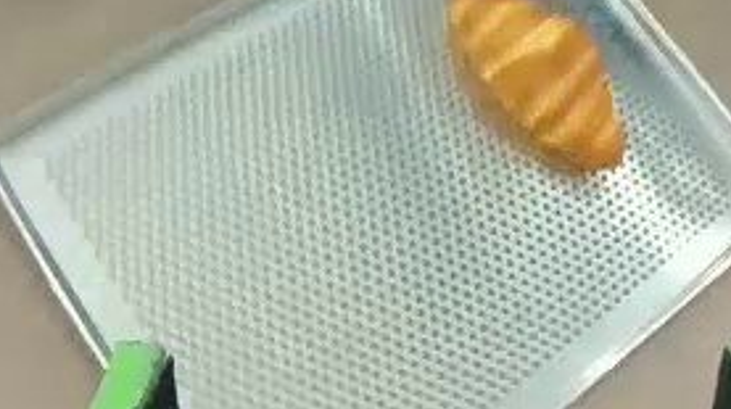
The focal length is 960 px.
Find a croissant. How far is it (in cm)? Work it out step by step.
Location: (529, 59)
Edges: (497, 116), (583, 30)
Size in the image = √((583 − 497)² + (116 − 30)²) = 122 px
Actual size ≈ 7.3 cm
Depth = focal length × actual size / size in the image = 960 × 7.3 / 122 = 57.4 cm
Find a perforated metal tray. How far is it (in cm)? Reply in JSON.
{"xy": [281, 199], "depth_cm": 53.7}
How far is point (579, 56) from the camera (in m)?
0.562
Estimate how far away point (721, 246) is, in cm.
58.8
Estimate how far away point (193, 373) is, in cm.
48.7
